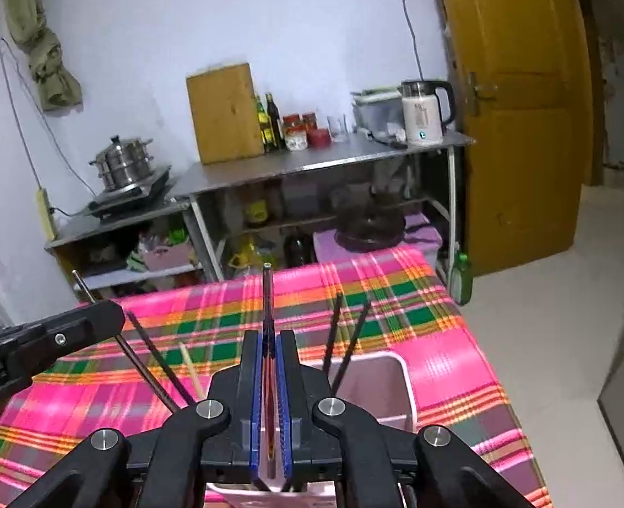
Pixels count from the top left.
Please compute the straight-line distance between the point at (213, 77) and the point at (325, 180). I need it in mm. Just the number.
710

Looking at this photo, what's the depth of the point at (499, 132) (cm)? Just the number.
124.5

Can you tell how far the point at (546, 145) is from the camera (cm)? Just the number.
129.3

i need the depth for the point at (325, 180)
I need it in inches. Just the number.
61.3

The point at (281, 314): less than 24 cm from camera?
No

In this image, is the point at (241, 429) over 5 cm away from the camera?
Yes

